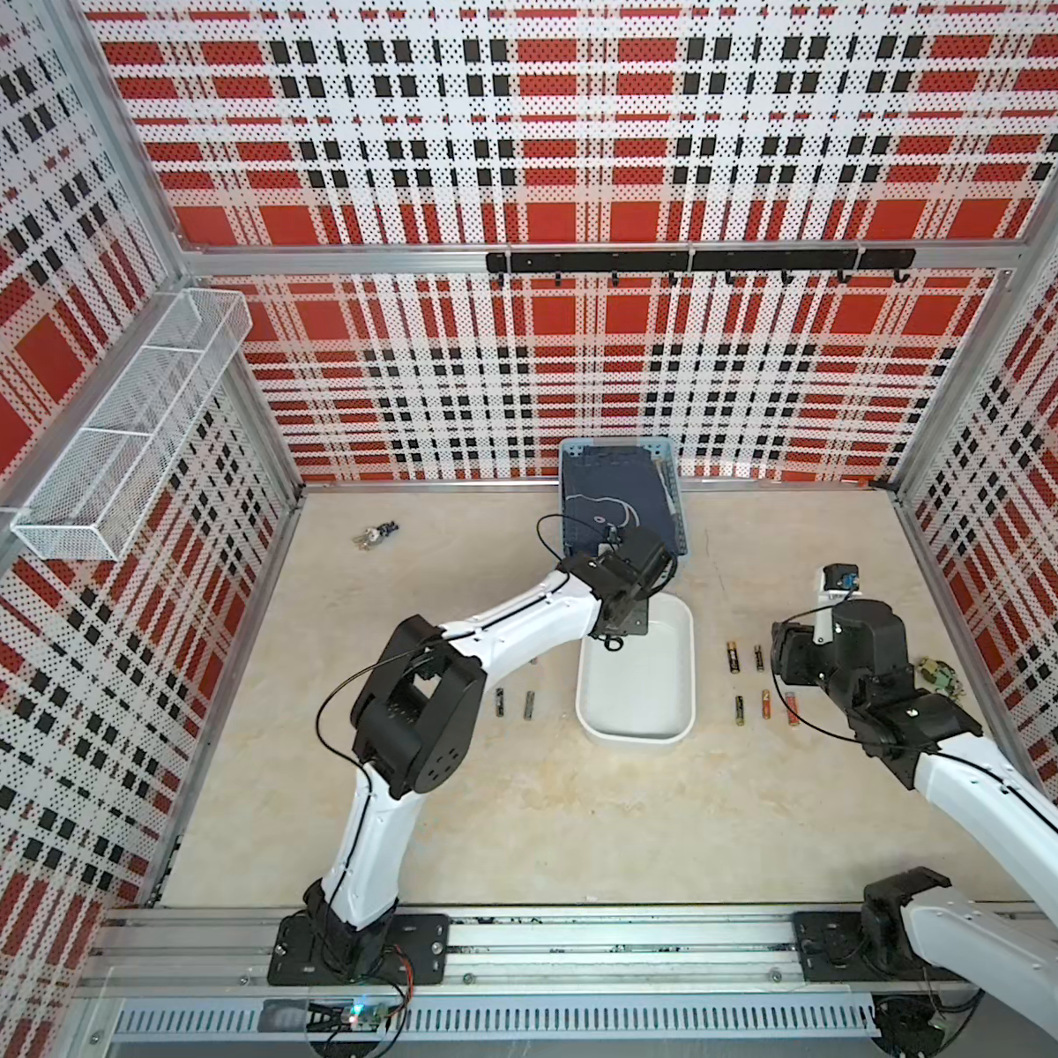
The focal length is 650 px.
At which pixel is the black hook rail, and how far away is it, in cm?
(846, 258), 90.1 cm
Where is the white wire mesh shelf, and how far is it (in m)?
(99, 494), 0.707 m
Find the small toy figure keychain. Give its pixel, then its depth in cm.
(365, 540), 113.0 cm
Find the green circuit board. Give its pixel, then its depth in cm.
(353, 1014), 70.3 cm
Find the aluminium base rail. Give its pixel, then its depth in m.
(516, 985), 0.733 m
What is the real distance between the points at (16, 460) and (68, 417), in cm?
7.6
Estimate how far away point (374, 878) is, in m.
0.616
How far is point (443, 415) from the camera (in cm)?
117.6
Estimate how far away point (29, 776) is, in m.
0.670
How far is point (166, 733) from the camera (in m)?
0.896
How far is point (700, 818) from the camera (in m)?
0.853
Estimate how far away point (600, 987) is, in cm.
72.6
